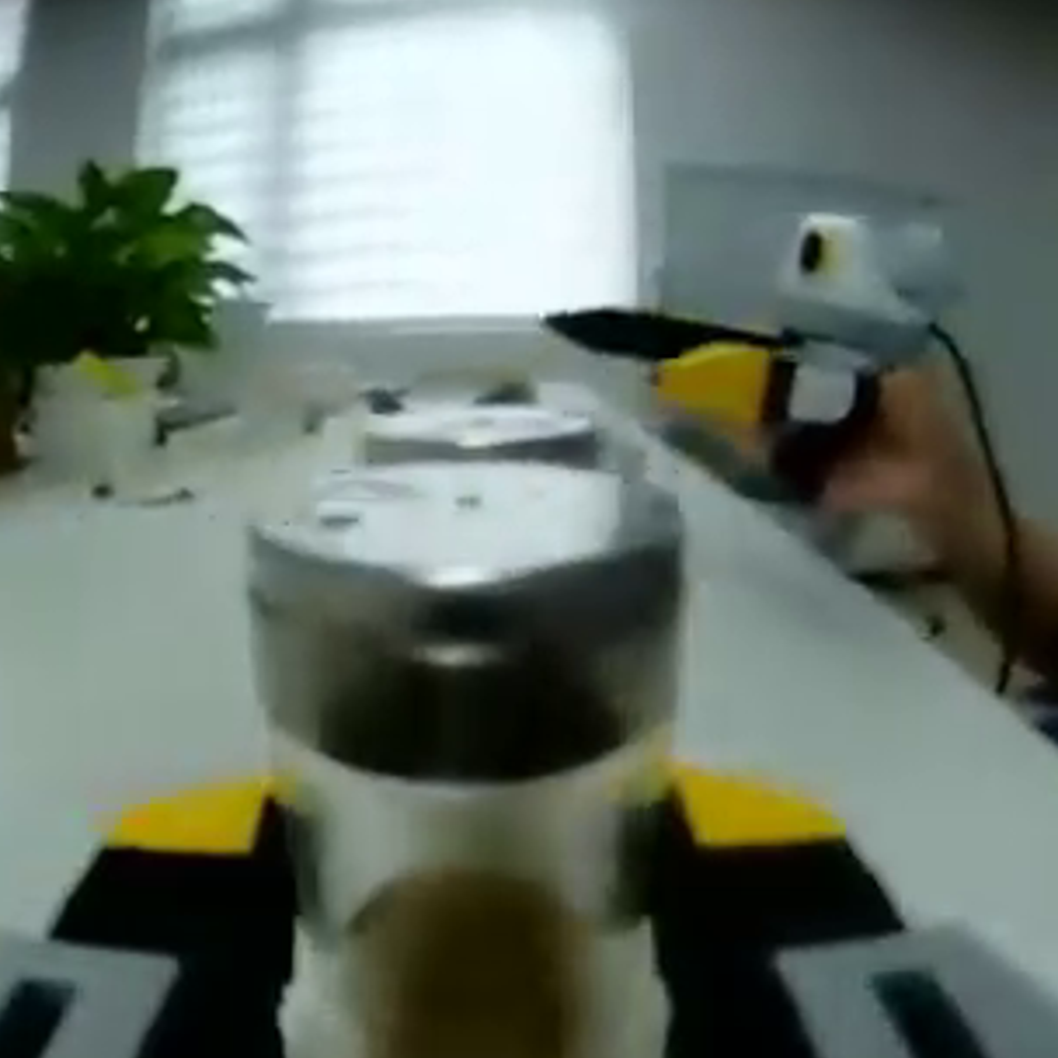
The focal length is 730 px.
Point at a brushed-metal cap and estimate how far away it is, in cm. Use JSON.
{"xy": [468, 624], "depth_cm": 7.1}
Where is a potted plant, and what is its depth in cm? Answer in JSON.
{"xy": [102, 280], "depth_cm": 72.1}
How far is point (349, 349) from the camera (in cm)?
234.0
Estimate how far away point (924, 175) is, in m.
2.045
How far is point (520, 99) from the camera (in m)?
2.197
